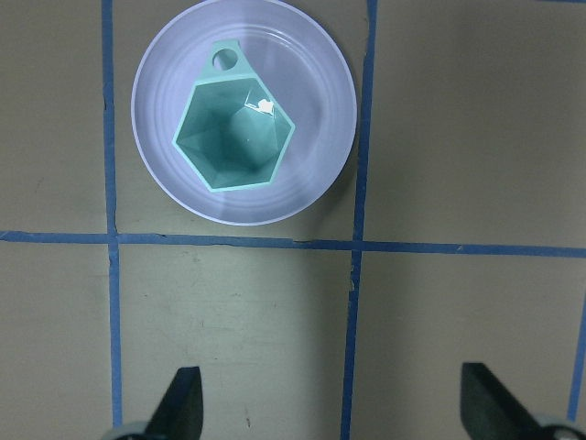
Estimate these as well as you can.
Q: what depth is the plate near (312, 137) at
Use a full sentence.
A: Along the camera's viewing axis, the plate near (312, 137) is 40.0 cm out.
Q: Find the depth of the spot at (555, 352). Use a full sentence.
A: The spot at (555, 352) is at a depth of 44.0 cm.
Q: I want to know how far the spot at (451, 422) is from the camera. Use a full sentence.
A: The range from the camera to the spot at (451, 422) is 45.2 cm.
